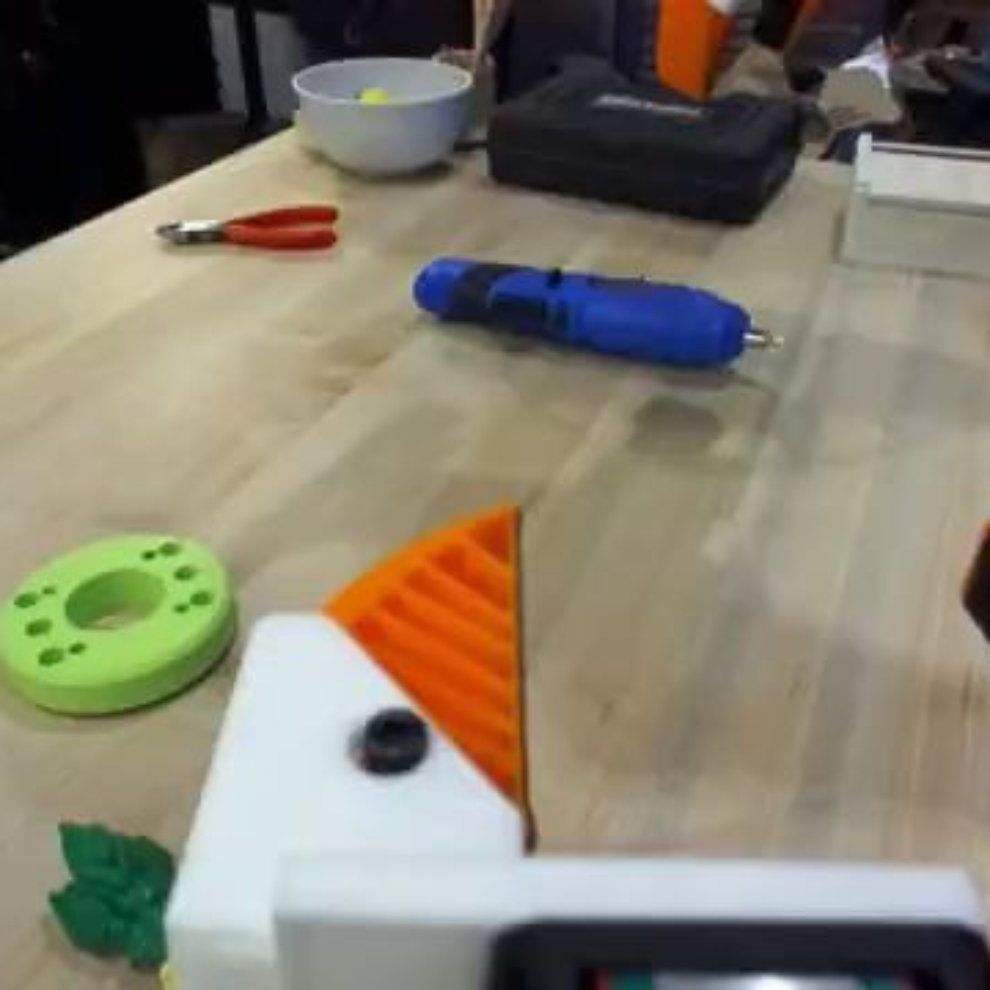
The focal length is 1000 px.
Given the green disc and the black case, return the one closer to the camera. green disc
